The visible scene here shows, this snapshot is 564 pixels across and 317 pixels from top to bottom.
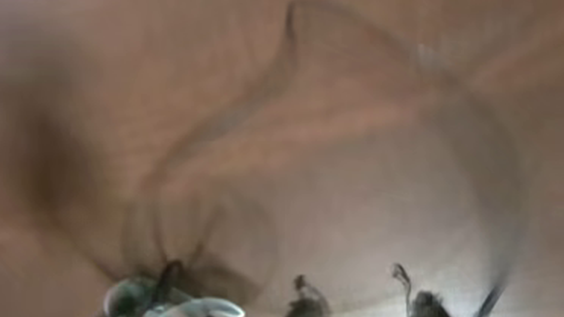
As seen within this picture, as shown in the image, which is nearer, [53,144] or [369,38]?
[369,38]

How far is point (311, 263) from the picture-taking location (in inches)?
16.13

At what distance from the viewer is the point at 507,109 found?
34.0cm

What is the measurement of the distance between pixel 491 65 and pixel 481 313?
0.609ft

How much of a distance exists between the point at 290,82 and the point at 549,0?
0.677 feet

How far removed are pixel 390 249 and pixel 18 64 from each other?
413 mm

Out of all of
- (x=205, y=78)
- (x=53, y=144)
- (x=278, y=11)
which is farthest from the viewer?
(x=53, y=144)

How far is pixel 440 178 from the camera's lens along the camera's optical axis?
0.362 m

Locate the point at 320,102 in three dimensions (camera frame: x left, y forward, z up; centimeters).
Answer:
(-3.3, 40.2, 4.6)

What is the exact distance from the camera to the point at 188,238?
1.508 feet

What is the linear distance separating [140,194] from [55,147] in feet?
0.357

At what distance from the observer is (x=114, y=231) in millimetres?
494

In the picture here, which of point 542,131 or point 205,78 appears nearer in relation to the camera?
point 542,131

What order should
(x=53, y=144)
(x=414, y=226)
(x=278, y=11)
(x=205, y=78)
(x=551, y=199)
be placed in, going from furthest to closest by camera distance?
(x=53, y=144) > (x=205, y=78) > (x=278, y=11) > (x=414, y=226) > (x=551, y=199)

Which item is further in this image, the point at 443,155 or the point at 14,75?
the point at 14,75

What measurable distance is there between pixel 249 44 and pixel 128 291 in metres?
0.260

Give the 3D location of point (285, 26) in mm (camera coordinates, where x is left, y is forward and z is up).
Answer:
(-5, 412, 109)

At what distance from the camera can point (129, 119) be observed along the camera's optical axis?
482 millimetres

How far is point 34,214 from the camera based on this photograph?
0.536m

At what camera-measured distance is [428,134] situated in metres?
0.365

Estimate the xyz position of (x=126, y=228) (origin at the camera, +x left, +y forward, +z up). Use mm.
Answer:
(143, 488, -66)

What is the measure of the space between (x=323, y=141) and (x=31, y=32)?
0.325 m

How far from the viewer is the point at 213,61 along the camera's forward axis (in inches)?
17.41
